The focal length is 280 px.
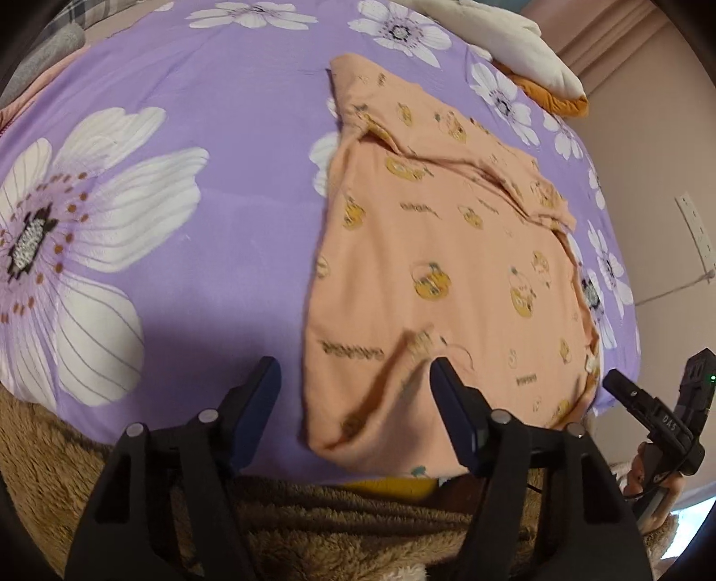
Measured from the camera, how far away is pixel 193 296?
0.350 ft

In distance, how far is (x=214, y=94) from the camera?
15.7cm

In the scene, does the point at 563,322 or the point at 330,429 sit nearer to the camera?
the point at 330,429

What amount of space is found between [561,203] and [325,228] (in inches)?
14.53

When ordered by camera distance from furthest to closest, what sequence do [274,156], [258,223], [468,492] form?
[468,492] > [274,156] > [258,223]

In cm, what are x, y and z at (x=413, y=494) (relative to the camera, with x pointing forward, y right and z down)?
(27.1, 6.7, 25.4)

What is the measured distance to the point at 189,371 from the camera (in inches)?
3.77

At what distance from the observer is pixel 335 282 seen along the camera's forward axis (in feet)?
0.450

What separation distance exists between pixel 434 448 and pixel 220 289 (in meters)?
0.137

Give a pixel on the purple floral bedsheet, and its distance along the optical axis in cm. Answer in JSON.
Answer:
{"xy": [214, 188], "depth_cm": 12.9}

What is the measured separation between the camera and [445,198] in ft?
0.676

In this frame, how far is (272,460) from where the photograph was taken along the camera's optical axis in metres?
0.100

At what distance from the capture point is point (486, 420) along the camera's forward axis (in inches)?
2.87

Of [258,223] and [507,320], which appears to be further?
[507,320]

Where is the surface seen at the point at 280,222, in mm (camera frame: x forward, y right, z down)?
(139, -42, -37)

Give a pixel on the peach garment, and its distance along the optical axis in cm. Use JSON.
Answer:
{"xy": [447, 268], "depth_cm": 17.3}

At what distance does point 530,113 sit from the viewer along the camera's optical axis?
1.724 feet

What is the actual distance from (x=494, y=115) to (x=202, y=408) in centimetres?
61.2

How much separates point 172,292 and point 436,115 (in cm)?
30.0
